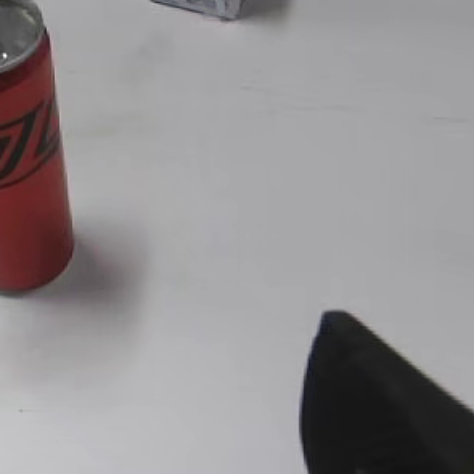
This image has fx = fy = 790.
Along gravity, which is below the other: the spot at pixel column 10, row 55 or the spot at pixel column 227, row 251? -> spot at pixel column 227, row 251
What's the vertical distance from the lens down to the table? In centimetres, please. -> 31.8
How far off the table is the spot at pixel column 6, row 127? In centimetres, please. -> 11.0
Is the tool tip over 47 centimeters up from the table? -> No.
